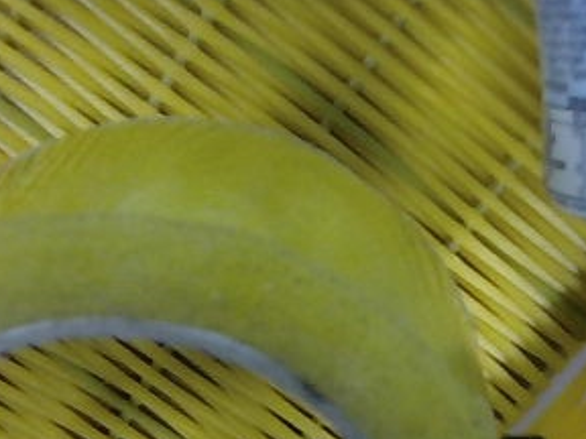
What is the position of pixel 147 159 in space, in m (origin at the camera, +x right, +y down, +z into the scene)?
(-0.021, -0.009, 0.138)

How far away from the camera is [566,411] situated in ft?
0.785

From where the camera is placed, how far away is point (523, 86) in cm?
21.9

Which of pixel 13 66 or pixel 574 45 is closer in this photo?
pixel 574 45

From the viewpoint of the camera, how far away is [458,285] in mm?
237

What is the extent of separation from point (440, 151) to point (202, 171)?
10.3cm

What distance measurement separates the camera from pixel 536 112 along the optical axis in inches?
8.69

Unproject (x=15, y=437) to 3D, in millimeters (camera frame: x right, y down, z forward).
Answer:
(-73, 57, 259)

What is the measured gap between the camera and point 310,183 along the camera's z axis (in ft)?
0.464

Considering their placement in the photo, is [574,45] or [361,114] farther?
[361,114]

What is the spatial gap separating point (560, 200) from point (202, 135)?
3.70 inches

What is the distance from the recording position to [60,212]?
0.395 feet

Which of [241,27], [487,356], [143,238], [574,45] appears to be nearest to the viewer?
[143,238]

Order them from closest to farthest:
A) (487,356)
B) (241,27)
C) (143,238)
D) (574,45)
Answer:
(143,238) → (574,45) → (241,27) → (487,356)

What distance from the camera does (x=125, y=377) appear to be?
0.251 meters

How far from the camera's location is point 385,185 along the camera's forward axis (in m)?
0.229

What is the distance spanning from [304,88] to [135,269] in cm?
11.2

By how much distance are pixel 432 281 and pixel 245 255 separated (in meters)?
0.038

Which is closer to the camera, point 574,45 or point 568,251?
point 574,45

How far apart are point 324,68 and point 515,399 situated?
3.97 inches

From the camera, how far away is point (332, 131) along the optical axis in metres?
0.227

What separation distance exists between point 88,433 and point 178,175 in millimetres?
145

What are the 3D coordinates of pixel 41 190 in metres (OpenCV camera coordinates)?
(-0.033, -0.004, 0.129)
